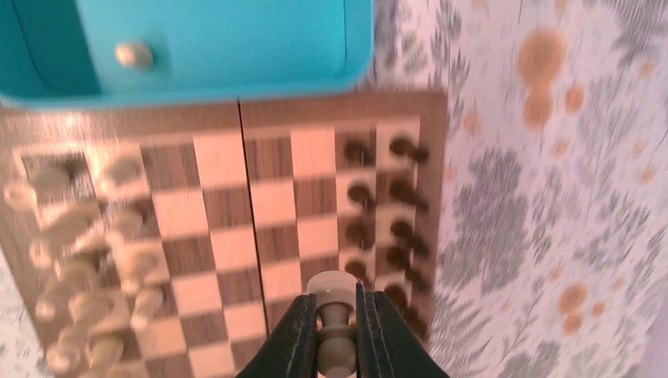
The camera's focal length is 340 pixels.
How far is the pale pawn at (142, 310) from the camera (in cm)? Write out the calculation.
Actual size ≈ 2.7 cm
Edges: (132, 325), (157, 288)
Apparent size = √((157 − 132)² + (325 − 288)²) = 45 px
Distance from the camera = focal length × actual size / apparent size = 340 × 2.7 / 45 = 20.4 cm
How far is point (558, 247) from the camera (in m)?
0.354
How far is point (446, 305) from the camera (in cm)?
33.7
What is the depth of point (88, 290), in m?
0.215
